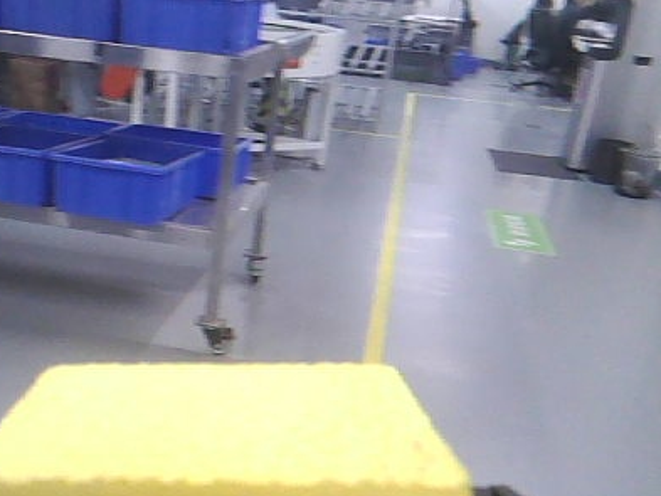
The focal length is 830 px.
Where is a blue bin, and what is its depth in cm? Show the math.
Pixel: (69, 9)
Edge pixels: (0, 2), (117, 12)
Apparent size = √((117 - 0)² + (12 - 2)²) = 117 px
True size ≈ 32.9 cm
Depth = focal length · true size / apparent size = 830 · 32.9 / 117 = 233.4 cm
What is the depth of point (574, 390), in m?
2.486
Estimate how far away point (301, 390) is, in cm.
9.6
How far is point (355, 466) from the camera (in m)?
0.078
